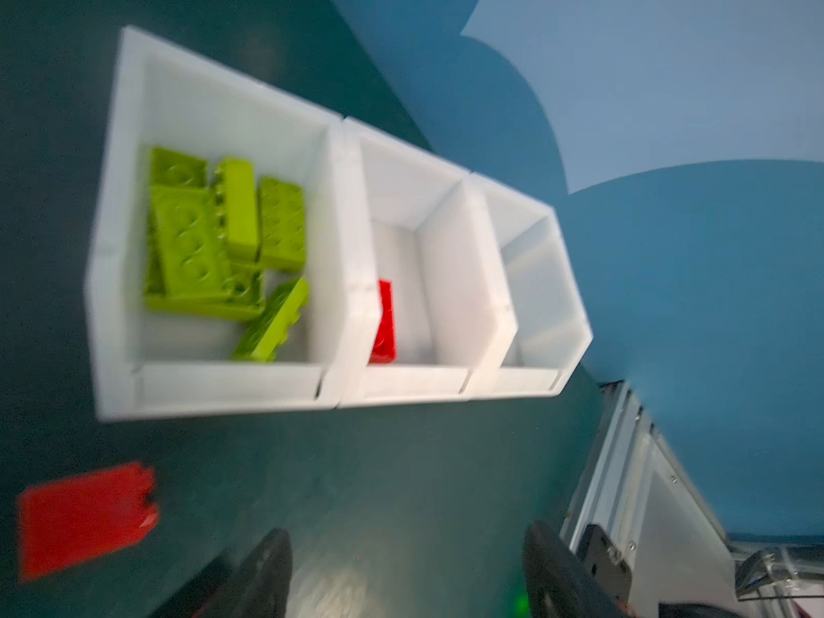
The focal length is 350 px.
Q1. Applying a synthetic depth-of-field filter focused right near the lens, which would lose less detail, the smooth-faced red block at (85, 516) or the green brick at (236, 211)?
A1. the smooth-faced red block

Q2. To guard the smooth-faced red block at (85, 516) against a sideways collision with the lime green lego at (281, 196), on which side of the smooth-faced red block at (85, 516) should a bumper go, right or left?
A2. right

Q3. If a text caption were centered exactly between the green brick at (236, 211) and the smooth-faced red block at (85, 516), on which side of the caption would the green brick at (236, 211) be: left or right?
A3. right

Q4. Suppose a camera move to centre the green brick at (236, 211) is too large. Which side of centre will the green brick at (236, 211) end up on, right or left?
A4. right

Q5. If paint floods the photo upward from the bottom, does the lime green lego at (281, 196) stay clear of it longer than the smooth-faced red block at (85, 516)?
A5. yes

